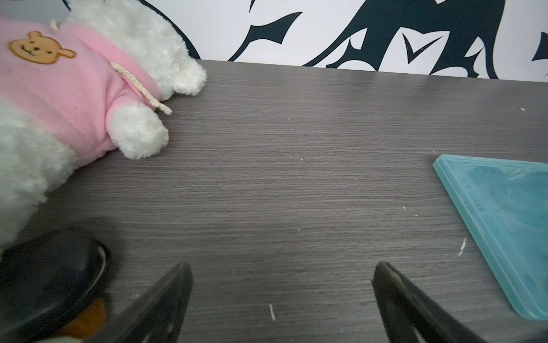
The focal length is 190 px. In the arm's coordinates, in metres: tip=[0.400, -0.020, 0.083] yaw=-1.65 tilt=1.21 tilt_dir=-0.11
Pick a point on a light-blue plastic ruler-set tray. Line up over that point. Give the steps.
Light-blue plastic ruler-set tray: at (497, 191)
Where the gripper would land: (270, 300)
Error right in the picture ~ 0.268 m
Error up in the picture ~ 0.106 m
Picture right, in the arm's axes = (cos(yaw), sin(yaw)) = (cos(-1.65), sin(-1.65)) = (-0.079, -0.997)
Picture up, in the arm's axes = (-sin(yaw), cos(yaw)) = (0.997, -0.079)
Move = error right * picture right + error up * picture up = 0.268 * (-0.079, -0.997) + 0.106 * (0.997, -0.079) = (0.085, -0.276) m
New position = tip + move = (0.400, -0.020) + (0.085, -0.276) = (0.485, -0.296) m
Length of the move = sqrt(0.085**2 + (-0.276)**2) = 0.289 m
Lined up to begin with (within 0.02 m)? 0.289 >= 0.02, so no
